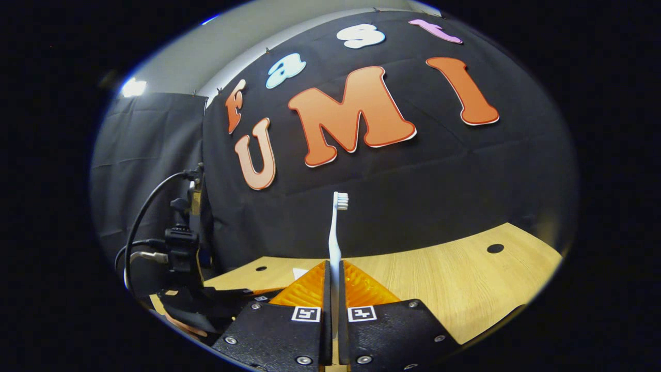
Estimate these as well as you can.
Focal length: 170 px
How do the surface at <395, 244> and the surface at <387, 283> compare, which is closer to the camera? the surface at <387, 283>
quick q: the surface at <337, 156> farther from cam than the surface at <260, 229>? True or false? false
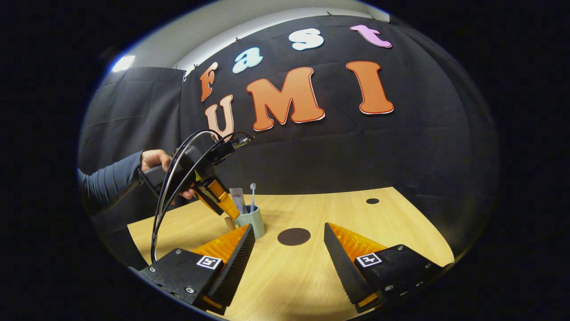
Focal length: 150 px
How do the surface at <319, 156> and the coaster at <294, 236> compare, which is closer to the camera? the coaster at <294, 236>
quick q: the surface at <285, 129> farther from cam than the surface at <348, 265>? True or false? true
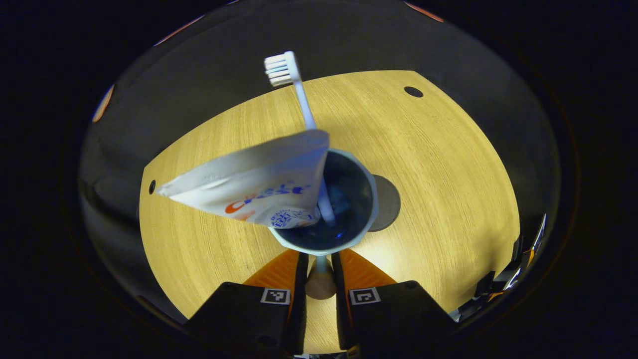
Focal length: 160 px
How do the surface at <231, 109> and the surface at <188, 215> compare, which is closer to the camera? the surface at <188, 215>
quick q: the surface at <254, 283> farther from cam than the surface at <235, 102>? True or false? false
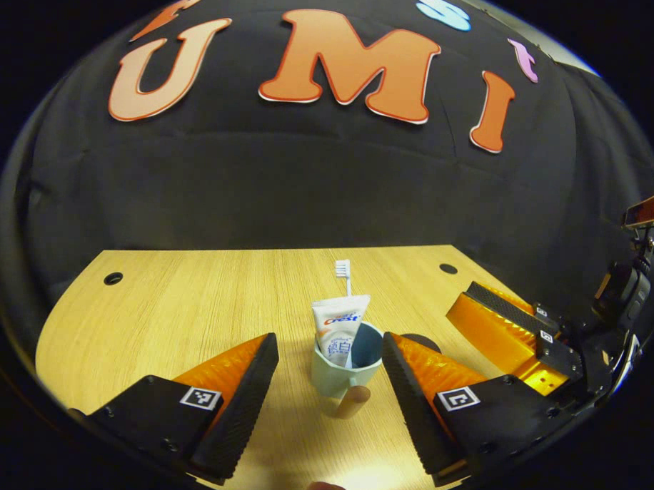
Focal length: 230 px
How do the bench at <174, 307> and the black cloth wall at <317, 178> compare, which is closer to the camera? the bench
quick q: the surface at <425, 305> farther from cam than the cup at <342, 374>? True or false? true
